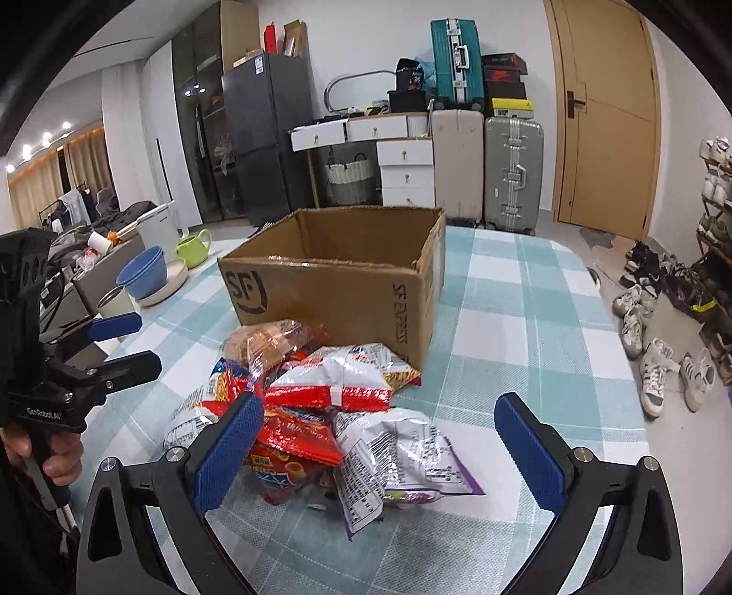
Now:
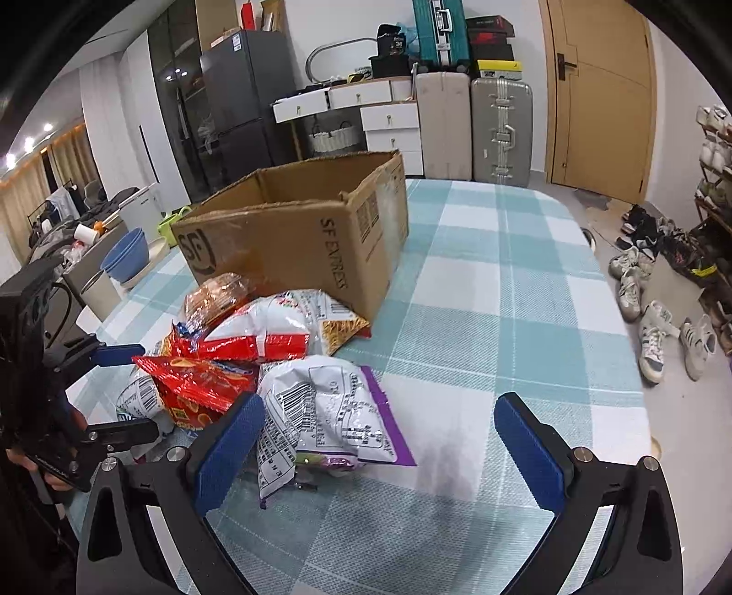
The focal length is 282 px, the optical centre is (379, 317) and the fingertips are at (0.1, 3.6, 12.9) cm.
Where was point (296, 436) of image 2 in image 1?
[385, 477]
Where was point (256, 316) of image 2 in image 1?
[331, 368]
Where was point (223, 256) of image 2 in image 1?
[276, 299]
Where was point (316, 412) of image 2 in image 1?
[397, 456]
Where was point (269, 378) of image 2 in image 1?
[355, 428]
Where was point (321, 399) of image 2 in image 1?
[403, 445]
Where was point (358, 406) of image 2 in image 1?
[439, 451]
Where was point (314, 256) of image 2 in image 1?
[380, 314]
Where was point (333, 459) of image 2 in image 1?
[413, 495]
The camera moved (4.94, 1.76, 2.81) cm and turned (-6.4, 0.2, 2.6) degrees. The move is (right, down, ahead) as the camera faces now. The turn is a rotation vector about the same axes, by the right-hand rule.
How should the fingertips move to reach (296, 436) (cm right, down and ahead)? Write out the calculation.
Match in image 1: (385, 477)
Lens distortion: too large to triangulate
Depth ≈ 13.1 cm
Right of the camera ≈ -4.2 cm
Down from the camera ≈ 6.1 cm
Offset = (right, down, depth) - fingertips = (-4.2, 6.1, 13.1) - (0.1, 3.6, 12.9) = (-4.3, 2.5, 0.2) cm
Would closing now pinch that exact spot? no
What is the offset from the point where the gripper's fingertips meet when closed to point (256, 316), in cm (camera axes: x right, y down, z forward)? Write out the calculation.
Match in image 1: (331, 368)
Lens distortion: too large to triangulate
Depth ≈ 18.0 cm
Right of the camera ≈ -8.4 cm
Down from the camera ≈ -0.1 cm
Offset = (right, down, depth) - fingertips = (-8.4, -0.1, 18.0) - (0.1, 3.6, 12.9) = (-8.5, -3.7, 5.1) cm
Would closing now pinch that exact spot? no
